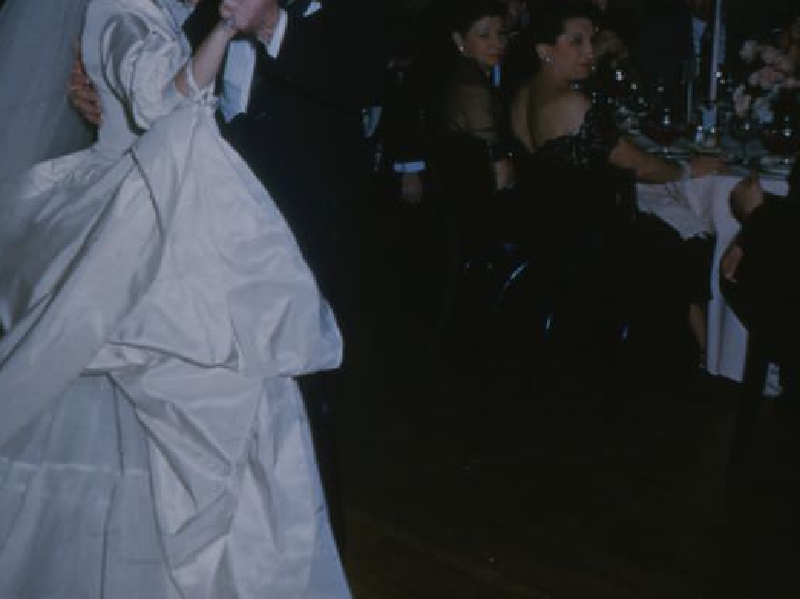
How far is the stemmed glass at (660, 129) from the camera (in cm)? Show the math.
Endpoints: (667, 105), (667, 154)
Physical size: about 16.5 cm
Size in the image = 154 - 105 = 49 px
Focal length: about 1090 px
Depth = focal length * physical size / size in the image = 1090 * 16.5 / 49 = 367.0 cm
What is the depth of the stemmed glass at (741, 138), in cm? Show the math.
Endpoints: (744, 113), (744, 168)
Physical size: about 18.6 cm
Size in the image = 168 - 113 = 55 px
Depth = focal length * physical size / size in the image = 1090 * 18.6 / 55 = 368.6 cm
